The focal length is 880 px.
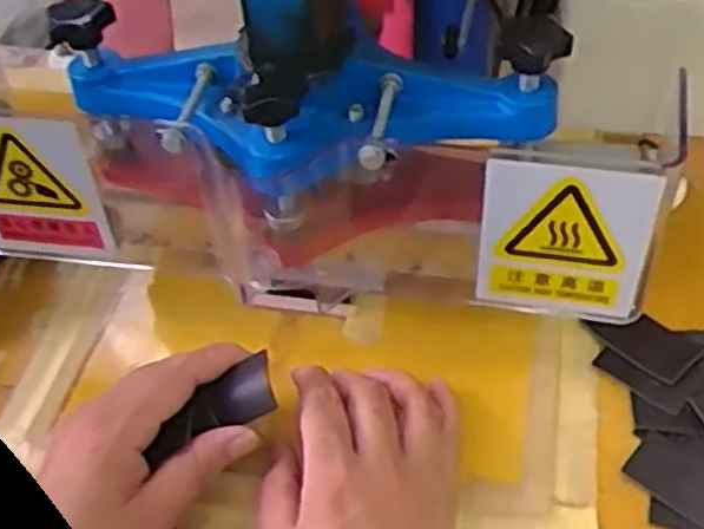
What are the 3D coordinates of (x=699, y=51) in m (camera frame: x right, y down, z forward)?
(0.186, -0.114, 0.471)

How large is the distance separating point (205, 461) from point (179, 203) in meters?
0.165

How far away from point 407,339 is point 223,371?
0.124m

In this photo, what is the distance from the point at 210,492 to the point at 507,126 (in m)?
0.248

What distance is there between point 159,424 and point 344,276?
6.36 inches

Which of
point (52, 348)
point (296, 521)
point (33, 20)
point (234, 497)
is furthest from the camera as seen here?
point (33, 20)

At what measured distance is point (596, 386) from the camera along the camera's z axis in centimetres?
50.8

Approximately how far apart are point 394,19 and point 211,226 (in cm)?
17.3

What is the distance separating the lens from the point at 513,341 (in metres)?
0.525

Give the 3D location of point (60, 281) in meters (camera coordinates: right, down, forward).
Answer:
(-0.194, 0.011, 0.585)

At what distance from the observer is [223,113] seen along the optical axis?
0.460 meters

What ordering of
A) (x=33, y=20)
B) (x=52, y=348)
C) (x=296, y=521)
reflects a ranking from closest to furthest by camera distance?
(x=296, y=521), (x=52, y=348), (x=33, y=20)

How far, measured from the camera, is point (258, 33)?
444 mm

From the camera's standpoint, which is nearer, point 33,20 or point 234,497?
point 234,497

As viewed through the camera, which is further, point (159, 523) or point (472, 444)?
point (472, 444)

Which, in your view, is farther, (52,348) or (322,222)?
(52,348)

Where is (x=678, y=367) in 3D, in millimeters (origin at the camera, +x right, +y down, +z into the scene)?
(188, 59, 507)

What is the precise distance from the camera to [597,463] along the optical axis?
0.476m

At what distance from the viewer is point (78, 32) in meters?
0.462

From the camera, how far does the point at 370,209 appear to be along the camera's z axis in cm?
49.4

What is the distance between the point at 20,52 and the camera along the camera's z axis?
0.769 m

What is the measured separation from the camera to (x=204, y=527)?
46.5 cm

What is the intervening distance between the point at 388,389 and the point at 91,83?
233mm
